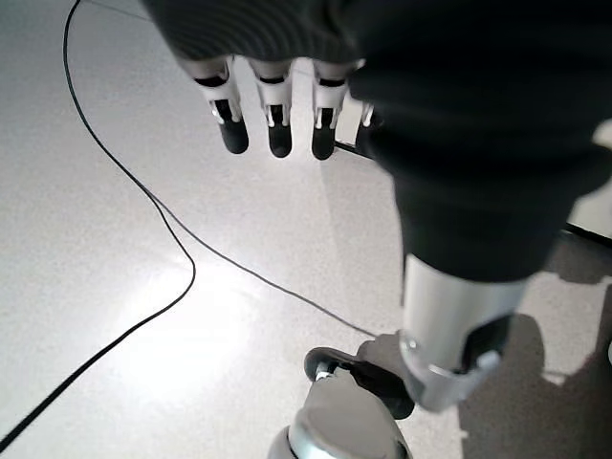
Input: Do you have the pale grey speckled floor in sight? Answer in JSON.
Output: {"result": true}
Input: Give an estimate of the distance between the point at 83,51 and the point at 71,174. (Unit: centimetres) Answer in JSON.
Output: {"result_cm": 31.8}
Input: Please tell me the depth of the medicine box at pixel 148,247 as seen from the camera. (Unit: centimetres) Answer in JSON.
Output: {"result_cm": null}
